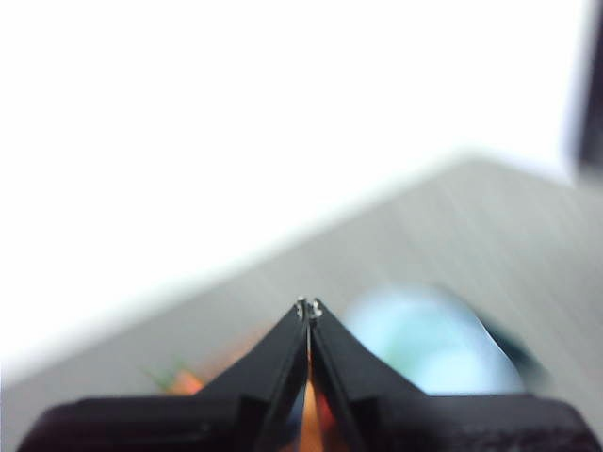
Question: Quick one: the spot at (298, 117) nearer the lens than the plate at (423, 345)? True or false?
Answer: false

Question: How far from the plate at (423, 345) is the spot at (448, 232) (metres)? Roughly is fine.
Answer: ~0.27 m

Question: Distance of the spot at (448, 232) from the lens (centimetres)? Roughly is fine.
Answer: ~80 cm

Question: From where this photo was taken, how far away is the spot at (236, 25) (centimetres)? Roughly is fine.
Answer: ~64 cm

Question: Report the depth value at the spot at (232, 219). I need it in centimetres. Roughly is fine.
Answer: ~81 cm

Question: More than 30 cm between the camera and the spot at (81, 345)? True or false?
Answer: true

